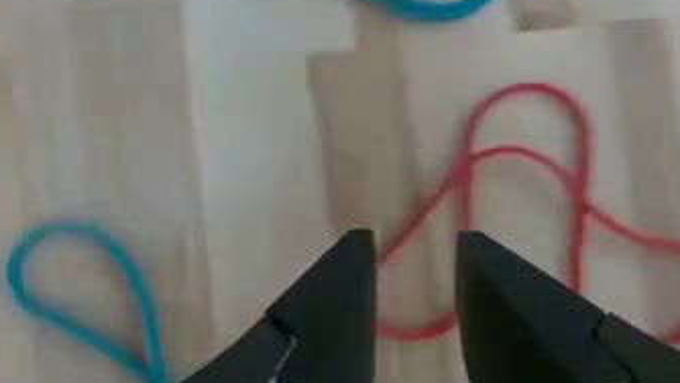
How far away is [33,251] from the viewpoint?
0.164 meters

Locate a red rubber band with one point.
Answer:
(575, 231)

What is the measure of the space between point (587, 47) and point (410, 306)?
8.4 cm

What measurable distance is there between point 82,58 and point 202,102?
32 millimetres

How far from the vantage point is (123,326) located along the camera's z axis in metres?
0.164

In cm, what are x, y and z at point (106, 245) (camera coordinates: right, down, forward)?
(-5.7, 1.3, 16.5)

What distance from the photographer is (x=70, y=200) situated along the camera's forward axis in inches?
6.49

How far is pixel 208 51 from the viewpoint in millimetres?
168

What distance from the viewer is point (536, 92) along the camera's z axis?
17.3 cm

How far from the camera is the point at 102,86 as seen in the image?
166 millimetres

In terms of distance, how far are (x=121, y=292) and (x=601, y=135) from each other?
12.9cm

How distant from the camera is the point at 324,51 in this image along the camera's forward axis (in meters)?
0.170

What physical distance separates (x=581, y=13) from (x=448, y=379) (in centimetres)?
10.3

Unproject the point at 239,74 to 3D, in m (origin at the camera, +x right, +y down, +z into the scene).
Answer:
(-0.025, -0.030, 0.169)

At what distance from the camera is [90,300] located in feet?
0.538
